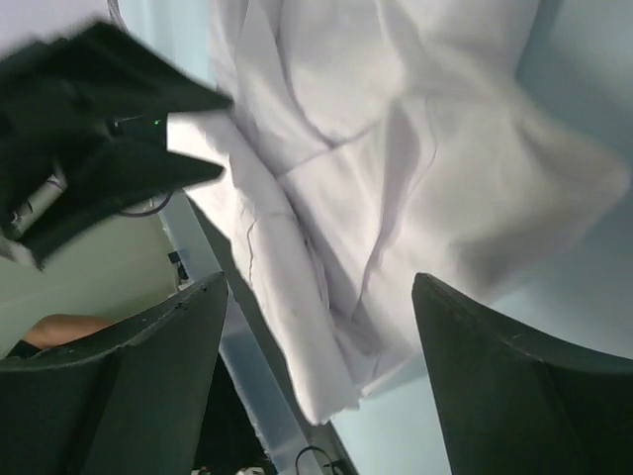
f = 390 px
The forward distance from the fingertips along the gripper's pointing direction to the white cloth located at <386, 150> is 5.1 centimetres.
Compared with the fingertips, the white cloth located at <386, 150> sits off to the side by 3.0 centimetres to the right.
